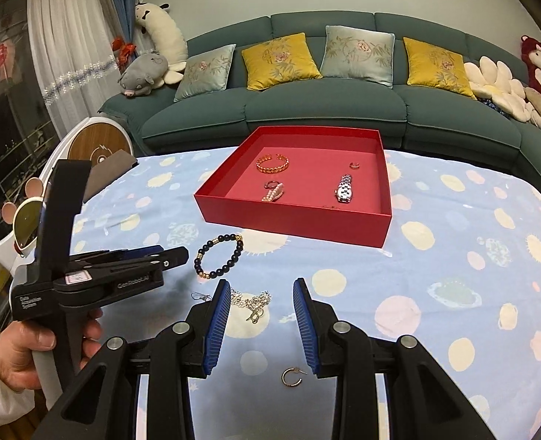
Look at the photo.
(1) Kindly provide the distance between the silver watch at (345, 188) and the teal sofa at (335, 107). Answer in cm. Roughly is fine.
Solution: 67 centimeters
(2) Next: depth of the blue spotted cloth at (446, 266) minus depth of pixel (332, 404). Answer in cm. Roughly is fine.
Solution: 7 centimeters
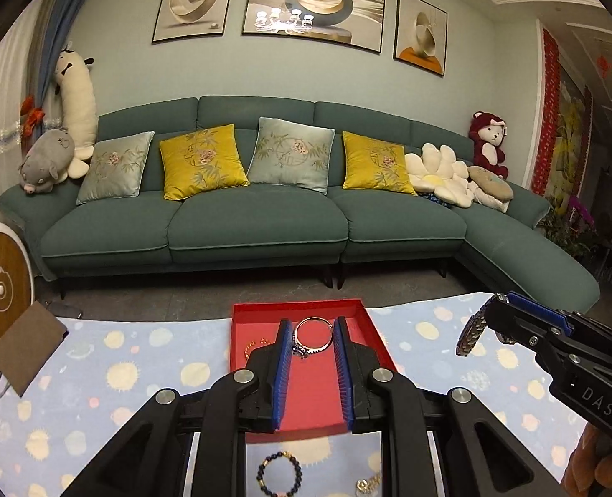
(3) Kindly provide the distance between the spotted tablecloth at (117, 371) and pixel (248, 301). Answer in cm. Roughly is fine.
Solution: 78 centimeters
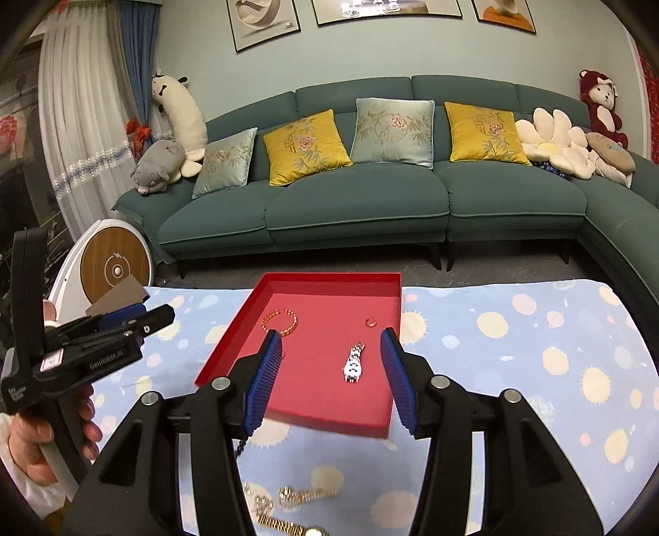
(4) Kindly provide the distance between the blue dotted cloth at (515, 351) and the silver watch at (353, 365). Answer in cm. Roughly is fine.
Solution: 23 centimeters
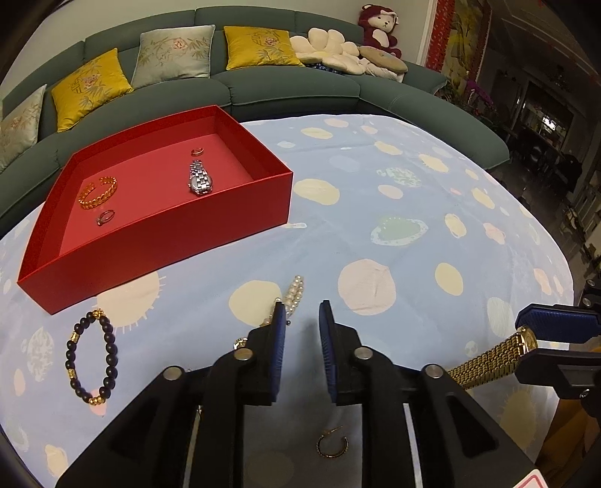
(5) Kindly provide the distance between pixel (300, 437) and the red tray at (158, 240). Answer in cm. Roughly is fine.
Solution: 15 centimeters
